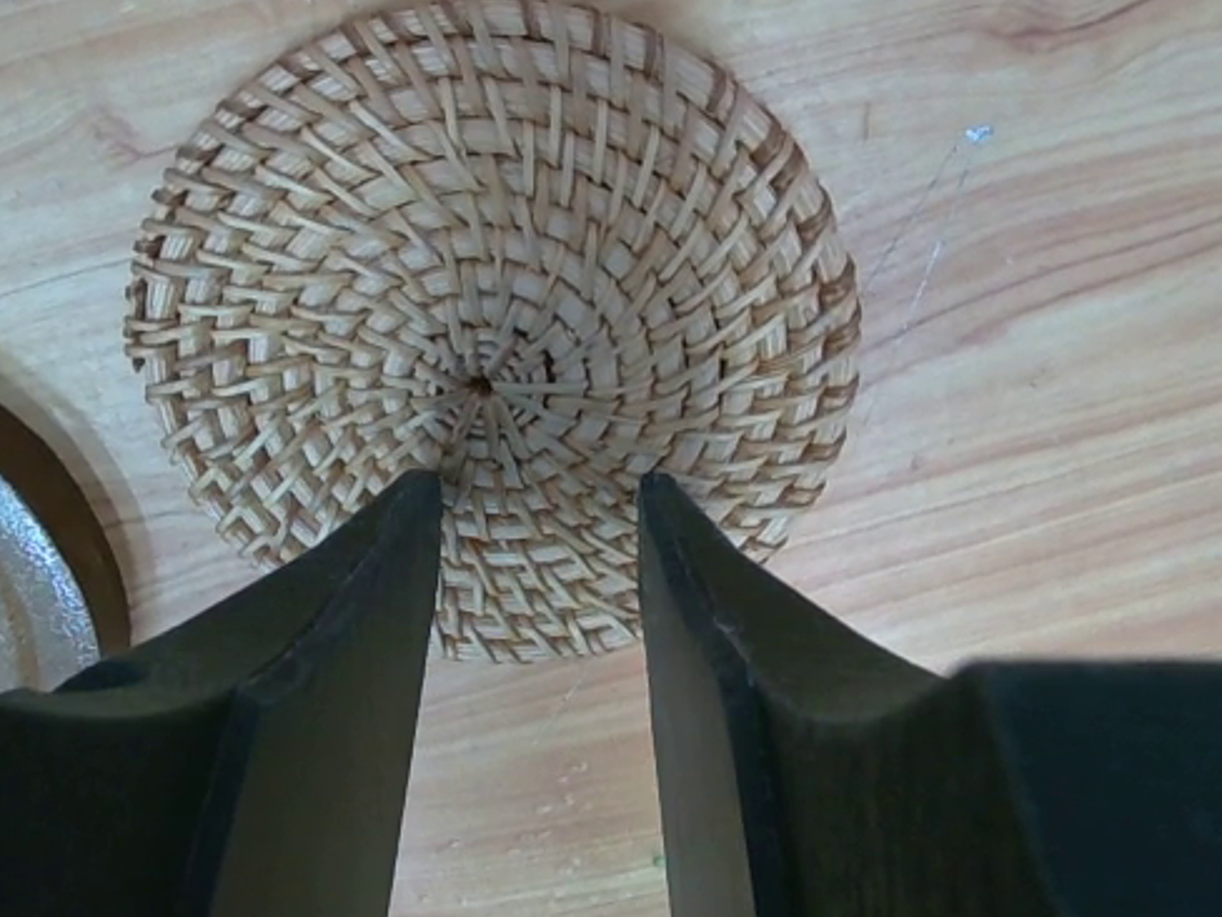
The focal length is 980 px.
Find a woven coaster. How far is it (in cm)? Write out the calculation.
Position in the image: (499, 244)
Edge pixels: (176, 158), (823, 477)
Size in pixels = sqrt((823 - 176)^2 + (477 - 158)^2) = 721 px
True size: about 10.5 cm
Distance from the camera = focal length * true size / size in pixels = 980 * 10.5 / 721 = 14.3 cm
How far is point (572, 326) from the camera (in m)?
0.14
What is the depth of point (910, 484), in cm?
15.7
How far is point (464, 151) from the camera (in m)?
0.13
